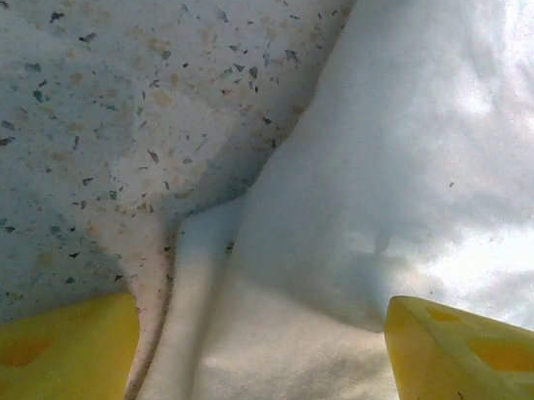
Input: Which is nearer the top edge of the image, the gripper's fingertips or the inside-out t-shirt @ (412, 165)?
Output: The inside-out t-shirt @ (412, 165).
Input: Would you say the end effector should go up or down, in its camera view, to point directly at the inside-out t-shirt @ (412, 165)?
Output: Up.
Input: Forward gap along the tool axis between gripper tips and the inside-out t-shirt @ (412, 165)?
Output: ~49 millimeters.
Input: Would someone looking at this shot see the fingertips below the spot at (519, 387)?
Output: No.
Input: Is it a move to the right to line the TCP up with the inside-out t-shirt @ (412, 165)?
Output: Yes.
